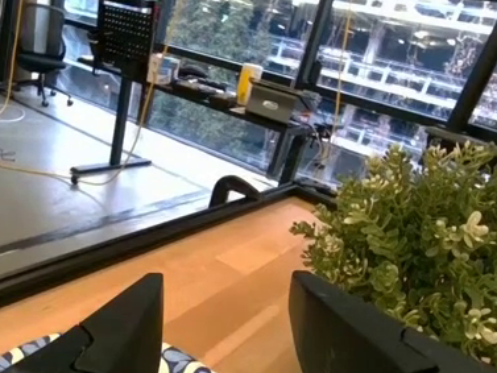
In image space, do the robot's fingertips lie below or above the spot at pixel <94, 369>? above
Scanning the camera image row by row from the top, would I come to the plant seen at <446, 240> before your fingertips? yes
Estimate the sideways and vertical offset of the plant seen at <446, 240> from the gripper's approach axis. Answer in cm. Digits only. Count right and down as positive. [13.0, 3.4]
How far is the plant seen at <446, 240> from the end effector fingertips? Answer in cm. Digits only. 17.9
